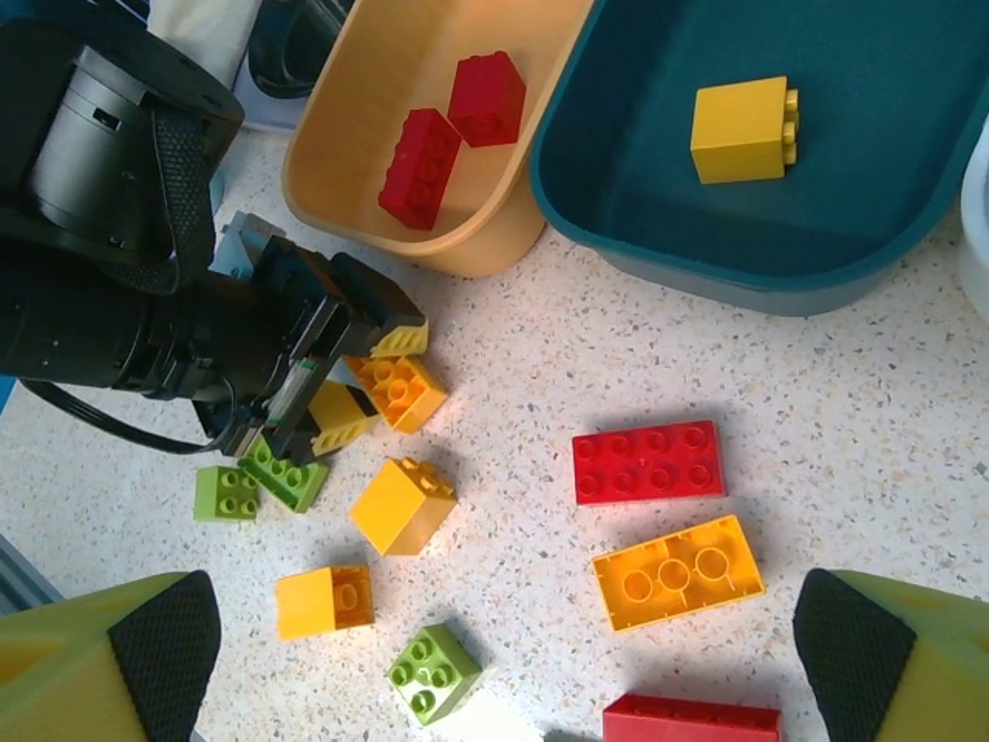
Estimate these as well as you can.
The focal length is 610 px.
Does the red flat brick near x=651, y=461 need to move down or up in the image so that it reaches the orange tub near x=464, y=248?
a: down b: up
b
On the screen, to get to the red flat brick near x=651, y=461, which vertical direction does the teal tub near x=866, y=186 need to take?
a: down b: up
a
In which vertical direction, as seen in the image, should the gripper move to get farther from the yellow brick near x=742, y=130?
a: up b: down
b
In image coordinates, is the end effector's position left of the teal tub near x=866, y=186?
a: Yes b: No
a
